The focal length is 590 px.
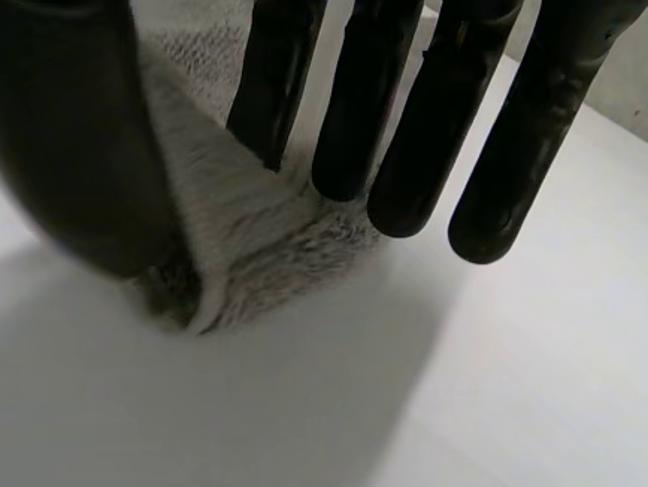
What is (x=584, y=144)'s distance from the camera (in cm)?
50.4

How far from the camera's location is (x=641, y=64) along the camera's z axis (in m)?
0.57

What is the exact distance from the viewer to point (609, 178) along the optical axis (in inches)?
18.35

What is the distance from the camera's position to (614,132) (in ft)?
1.84

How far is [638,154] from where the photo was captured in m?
0.53
